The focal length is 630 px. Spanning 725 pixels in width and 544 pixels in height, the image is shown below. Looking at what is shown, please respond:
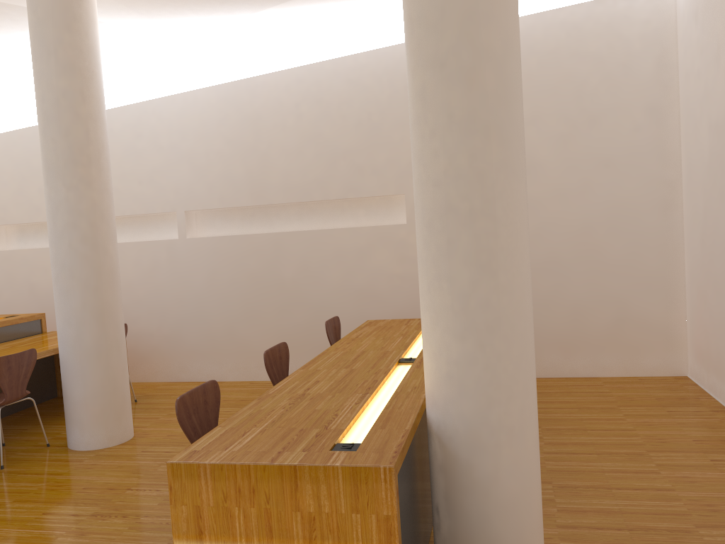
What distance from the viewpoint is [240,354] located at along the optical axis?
5.94 m

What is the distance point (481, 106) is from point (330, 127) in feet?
11.6

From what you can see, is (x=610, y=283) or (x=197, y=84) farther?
(x=197, y=84)

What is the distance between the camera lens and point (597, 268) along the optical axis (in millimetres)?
5190

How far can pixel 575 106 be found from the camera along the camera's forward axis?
5135mm

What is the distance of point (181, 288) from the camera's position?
19.7ft

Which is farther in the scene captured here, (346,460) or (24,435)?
(24,435)

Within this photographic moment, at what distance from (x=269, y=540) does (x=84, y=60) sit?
11.2 ft

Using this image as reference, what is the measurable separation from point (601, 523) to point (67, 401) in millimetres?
3349

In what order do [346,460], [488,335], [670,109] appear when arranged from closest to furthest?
[346,460]
[488,335]
[670,109]

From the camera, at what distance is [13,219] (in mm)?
6370

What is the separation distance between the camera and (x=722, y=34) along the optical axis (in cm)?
397

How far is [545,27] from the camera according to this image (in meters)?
5.14

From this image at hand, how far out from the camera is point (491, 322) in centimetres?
223

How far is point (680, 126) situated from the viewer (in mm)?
4980

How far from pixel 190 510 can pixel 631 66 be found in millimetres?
4698

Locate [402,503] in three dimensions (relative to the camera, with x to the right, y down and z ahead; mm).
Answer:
(132, 765, 2070)

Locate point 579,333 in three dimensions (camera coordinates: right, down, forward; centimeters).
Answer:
(182, 51, 526)

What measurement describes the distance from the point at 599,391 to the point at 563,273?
1.01 m

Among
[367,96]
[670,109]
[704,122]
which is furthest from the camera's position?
[367,96]

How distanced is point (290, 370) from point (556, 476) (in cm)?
308

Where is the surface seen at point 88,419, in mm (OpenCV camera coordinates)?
(-1809, 976, 4152)

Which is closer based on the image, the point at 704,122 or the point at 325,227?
the point at 704,122
